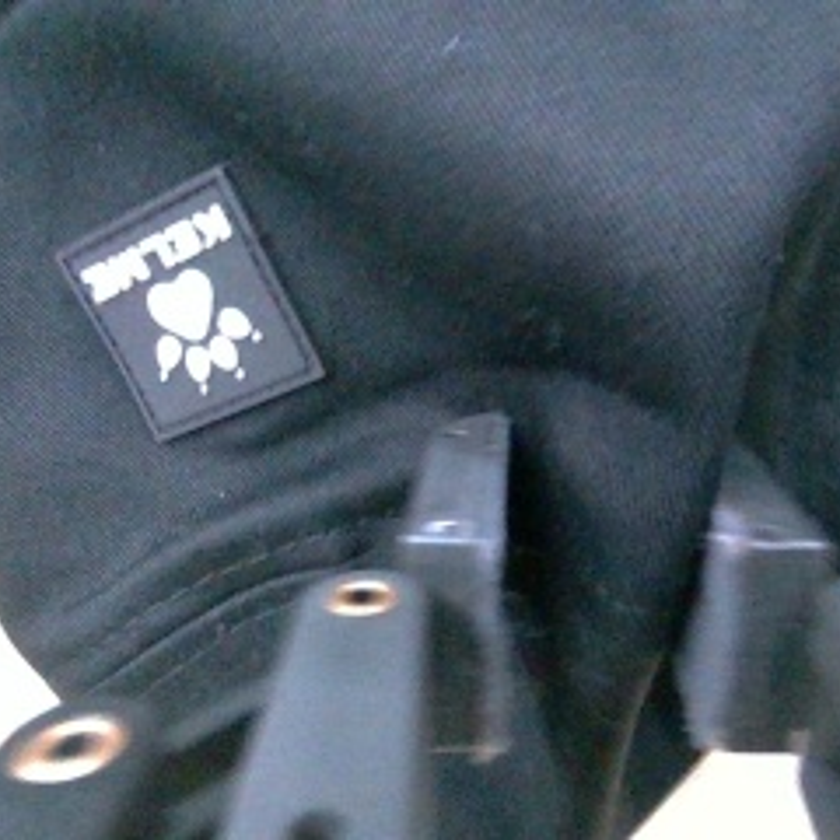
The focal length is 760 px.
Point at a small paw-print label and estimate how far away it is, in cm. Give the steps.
Pixel: (173, 274)
Edge pixels: (139, 211), (239, 411)
Span in the image = sqrt((239 - 139)^2 + (411 - 211)^2) = 224 px
Physical span: about 3.0 cm
Depth = focal length * physical span / span in the image = 760 * 3.0 / 224 = 10.2 cm
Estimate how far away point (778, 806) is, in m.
0.149
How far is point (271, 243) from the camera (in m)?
0.097
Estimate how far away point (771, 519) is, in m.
0.079
